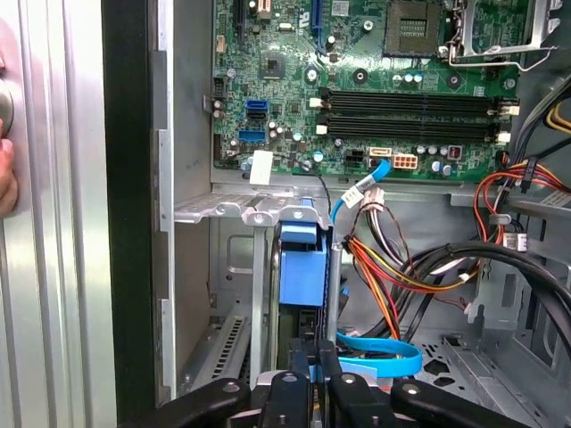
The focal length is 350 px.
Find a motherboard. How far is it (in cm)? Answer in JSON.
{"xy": [337, 86], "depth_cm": 28.6}
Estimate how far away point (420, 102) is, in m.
0.280
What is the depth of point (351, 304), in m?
0.329
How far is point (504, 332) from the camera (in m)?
0.281
